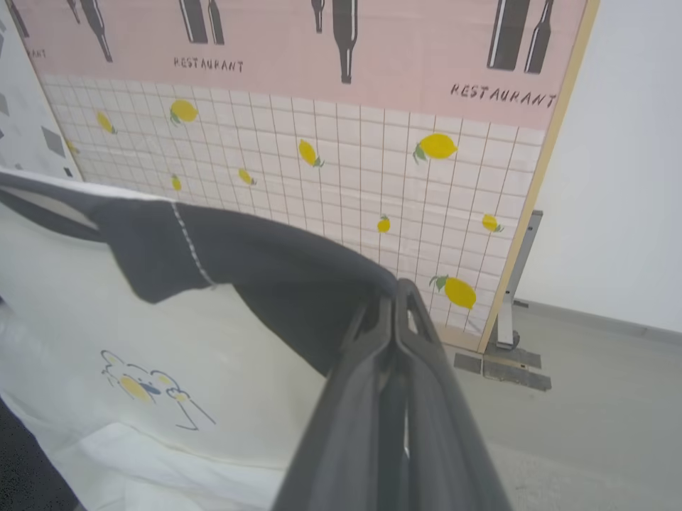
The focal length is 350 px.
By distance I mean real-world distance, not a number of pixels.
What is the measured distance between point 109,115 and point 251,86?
0.449 meters

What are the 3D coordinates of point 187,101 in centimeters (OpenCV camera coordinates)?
(-33.9, -34.6, 81.6)

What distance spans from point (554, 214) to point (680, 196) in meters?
0.236

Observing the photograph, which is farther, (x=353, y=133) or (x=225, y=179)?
(x=225, y=179)

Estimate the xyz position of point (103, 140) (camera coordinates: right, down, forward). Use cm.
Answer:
(-63.4, -30.9, 99.7)

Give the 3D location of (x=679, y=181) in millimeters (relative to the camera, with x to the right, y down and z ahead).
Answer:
(667, -147, 608)

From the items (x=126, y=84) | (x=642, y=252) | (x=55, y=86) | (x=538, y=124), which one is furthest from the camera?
(x=55, y=86)

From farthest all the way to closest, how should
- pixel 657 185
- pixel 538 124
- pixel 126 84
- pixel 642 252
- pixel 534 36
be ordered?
1. pixel 126 84
2. pixel 642 252
3. pixel 657 185
4. pixel 538 124
5. pixel 534 36

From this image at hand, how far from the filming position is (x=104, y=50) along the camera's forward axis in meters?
0.822

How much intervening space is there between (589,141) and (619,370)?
0.586 metres

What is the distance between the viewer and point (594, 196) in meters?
0.691

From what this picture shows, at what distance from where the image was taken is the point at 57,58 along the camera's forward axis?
2.922 ft

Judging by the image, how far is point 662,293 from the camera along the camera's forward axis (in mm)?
774

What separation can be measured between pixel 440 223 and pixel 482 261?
0.420 ft

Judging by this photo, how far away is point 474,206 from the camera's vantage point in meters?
0.691

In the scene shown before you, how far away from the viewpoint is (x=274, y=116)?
29.72 inches

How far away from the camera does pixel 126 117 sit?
0.914 metres

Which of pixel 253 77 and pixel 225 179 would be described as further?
pixel 225 179

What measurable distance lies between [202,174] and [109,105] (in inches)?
11.02

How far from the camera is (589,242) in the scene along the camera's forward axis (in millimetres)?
767

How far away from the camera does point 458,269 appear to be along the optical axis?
790 mm

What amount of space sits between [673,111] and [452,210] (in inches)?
16.71

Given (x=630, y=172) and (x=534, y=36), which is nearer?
(x=534, y=36)
